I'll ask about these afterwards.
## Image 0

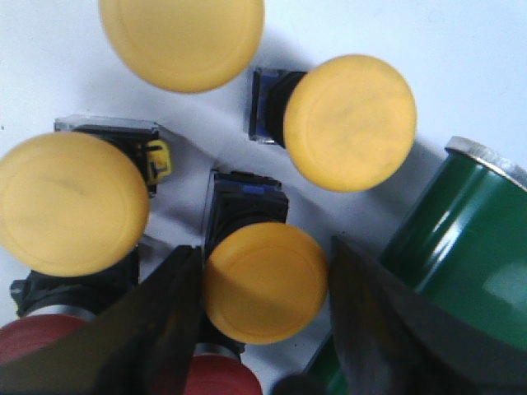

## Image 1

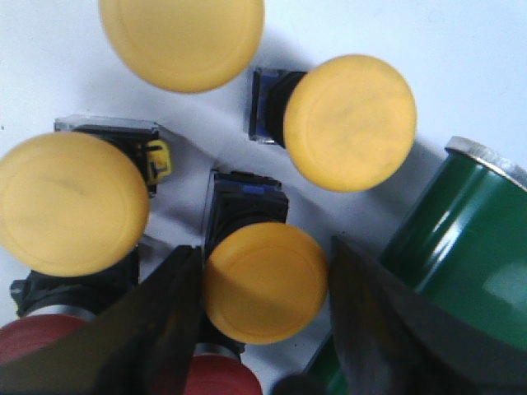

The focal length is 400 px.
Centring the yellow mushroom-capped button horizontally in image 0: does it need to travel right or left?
left
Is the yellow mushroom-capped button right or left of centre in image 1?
right
